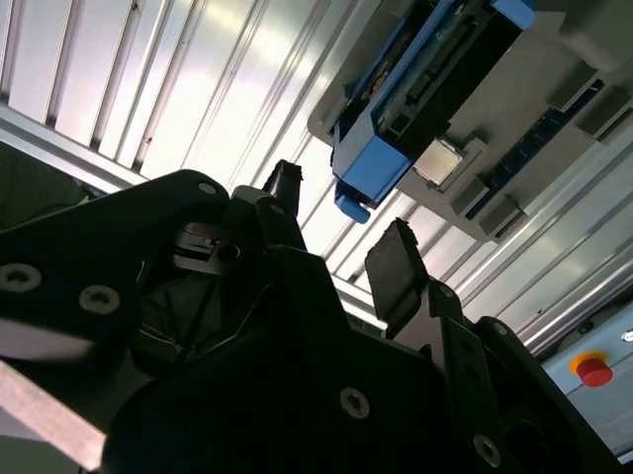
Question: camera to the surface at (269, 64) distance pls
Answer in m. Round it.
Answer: 0.31 metres

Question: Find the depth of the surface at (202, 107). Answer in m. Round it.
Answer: 0.33 metres

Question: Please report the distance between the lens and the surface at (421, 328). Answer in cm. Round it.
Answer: 10 centimetres

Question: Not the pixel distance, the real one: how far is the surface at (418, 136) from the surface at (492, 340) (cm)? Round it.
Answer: 10 centimetres

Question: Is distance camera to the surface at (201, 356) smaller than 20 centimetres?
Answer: yep

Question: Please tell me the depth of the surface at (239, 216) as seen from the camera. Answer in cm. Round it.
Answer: 11 centimetres

